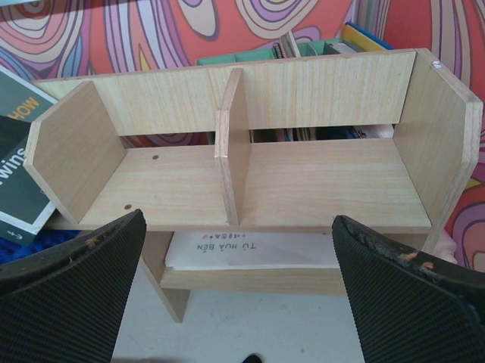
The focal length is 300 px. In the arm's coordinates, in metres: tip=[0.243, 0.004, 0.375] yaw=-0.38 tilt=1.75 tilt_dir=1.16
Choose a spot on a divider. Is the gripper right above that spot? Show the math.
Divider: at (233, 143)
Going straight down, the gripper lands at: (260, 331)
Gap right in the picture ~ -0.012 m
Gap up in the picture ~ 0.133 m
Picture right, in the arm's axes = (cos(yaw), sin(yaw)) = (cos(-0.38), sin(-0.38)) = (0.929, -0.371)
Picture up, in the arm's axes = (-sin(yaw), cos(yaw)) = (0.371, 0.929)
Move = gap right * picture right + gap up * picture up = -0.012 * (0.929, -0.371) + 0.133 * (0.371, 0.929) = (0.038, 0.128) m
New position = tip + move = (0.243, 0.004) + (0.038, 0.128) = (0.281, 0.132) m
Length of the move = sqrt(0.038**2 + 0.128**2) = 0.134 m
Lined up (within 0.02 m)? 0.134 >= 0.02, so no
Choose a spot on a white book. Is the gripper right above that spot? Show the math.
White book: at (194, 251)
Going straight down, the gripper lands at: (260, 331)
Gap right in the picture ~ -0.098 m
Gap up in the picture ~ 0.163 m
Picture right, in the arm's axes = (cos(yaw), sin(yaw)) = (cos(-0.38), sin(-0.38)) = (0.929, -0.371)
Picture up, in the arm's axes = (-sin(yaw), cos(yaw)) = (0.371, 0.929)
Move = gap right * picture right + gap up * picture up = -0.098 * (0.929, -0.371) + 0.163 * (0.371, 0.929) = (-0.031, 0.188) m
New position = tip + move = (0.243, 0.004) + (-0.031, 0.188) = (0.212, 0.192) m
Length of the move = sqrt((-0.031)**2 + 0.188**2) = 0.191 m
Lined up (within 0.02 m)? 0.191 >= 0.02, so no
